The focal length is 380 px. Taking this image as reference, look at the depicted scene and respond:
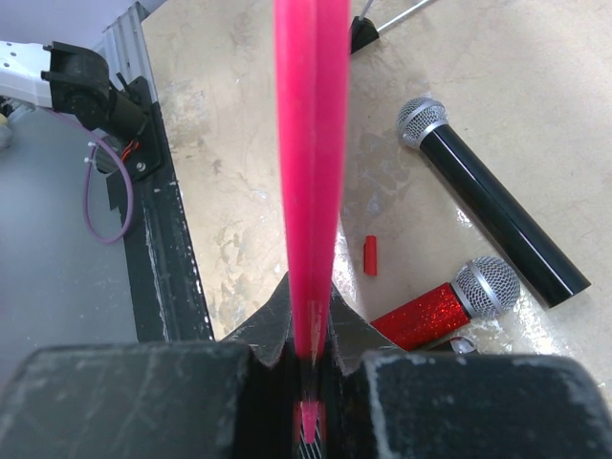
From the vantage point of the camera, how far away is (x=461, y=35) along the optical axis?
0.41 metres

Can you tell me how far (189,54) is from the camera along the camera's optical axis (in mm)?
613

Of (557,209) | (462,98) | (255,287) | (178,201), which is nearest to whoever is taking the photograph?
(557,209)

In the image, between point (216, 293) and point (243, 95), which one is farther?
point (243, 95)

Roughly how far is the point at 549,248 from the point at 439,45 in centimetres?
26.0

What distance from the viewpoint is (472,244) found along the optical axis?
1.154 ft

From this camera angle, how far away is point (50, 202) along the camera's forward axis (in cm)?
66.5

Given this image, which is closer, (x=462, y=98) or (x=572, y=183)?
(x=572, y=183)

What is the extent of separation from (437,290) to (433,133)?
0.484 ft

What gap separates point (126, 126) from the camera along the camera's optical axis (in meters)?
0.56

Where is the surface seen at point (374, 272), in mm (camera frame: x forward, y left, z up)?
(379, -61, -37)

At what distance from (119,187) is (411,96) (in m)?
0.46

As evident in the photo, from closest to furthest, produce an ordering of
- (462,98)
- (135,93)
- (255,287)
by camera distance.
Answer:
(462,98) → (255,287) → (135,93)

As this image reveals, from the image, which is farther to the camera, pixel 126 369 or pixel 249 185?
pixel 249 185

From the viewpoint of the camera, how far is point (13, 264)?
66.4 centimetres

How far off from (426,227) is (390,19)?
27.1 cm

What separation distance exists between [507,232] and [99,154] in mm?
616

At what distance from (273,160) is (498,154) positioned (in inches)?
10.24

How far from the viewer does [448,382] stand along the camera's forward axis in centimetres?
4.0

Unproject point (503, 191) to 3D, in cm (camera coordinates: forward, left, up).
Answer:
(32.5, -16.5, 3.8)

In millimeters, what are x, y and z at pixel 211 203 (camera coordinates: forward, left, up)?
(506, 137, 43)

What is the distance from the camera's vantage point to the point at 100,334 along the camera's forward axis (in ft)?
1.72

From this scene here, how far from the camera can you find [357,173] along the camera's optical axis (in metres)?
0.42
